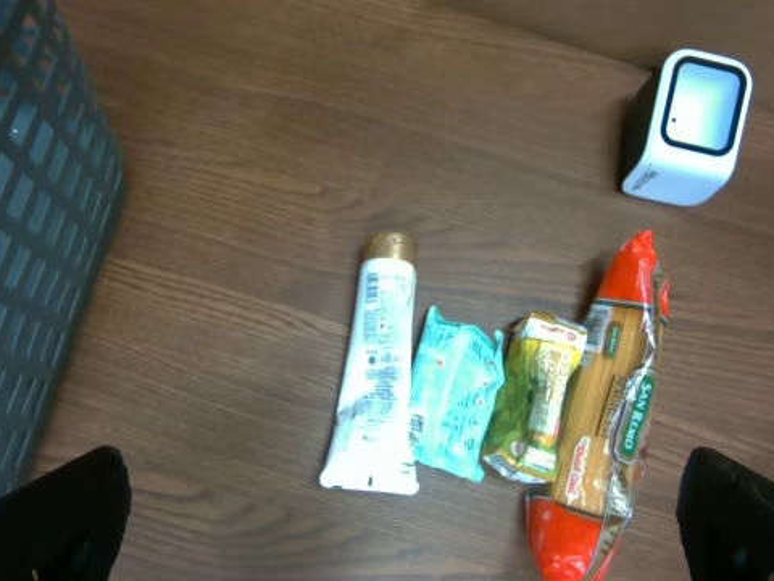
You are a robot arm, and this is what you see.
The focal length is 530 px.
**Question:** Suppose the green packet at <545, 352> and the white tube at <370, 465> swapped spots. In the image, which side of the white tube at <370, 465> would the green packet at <545, 352> then be on: left or right?
**Answer:** left

**Question:** To shift the view from the green packet at <545, 352> toward the white tube at <370, 465>, should the camera pan left or right?
**Answer:** left

